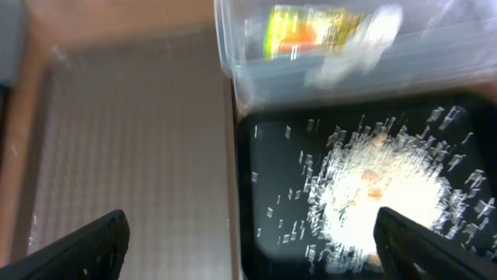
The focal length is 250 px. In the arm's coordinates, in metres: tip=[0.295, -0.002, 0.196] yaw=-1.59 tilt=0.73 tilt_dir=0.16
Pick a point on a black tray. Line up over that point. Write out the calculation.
Black tray: pixel (268, 152)
Going straight down, the gripper lands at: (275, 219)
Gap right in the image ~ -0.006 m
Gap up in the image ~ 0.078 m
Image right, in the arm's axes = (cos(yaw), sin(yaw)) = (cos(-1.59), sin(-1.59)) = (-0.019, -1.000)
Image up, in the arm's axes = (-sin(yaw), cos(yaw)) = (1.000, -0.019)
Move = gap right * image right + gap up * image up = -0.006 * (-0.019, -1.000) + 0.078 * (1.000, -0.019) = (0.078, 0.005) m
Goal = tip + move = (0.295, -0.002) + (0.078, 0.005) = (0.373, 0.003) m
Distance to move = sqrt(0.078**2 + 0.005**2) = 0.078 m
Lined up before moving (within 0.02 m)? 0.078 >= 0.02, so no
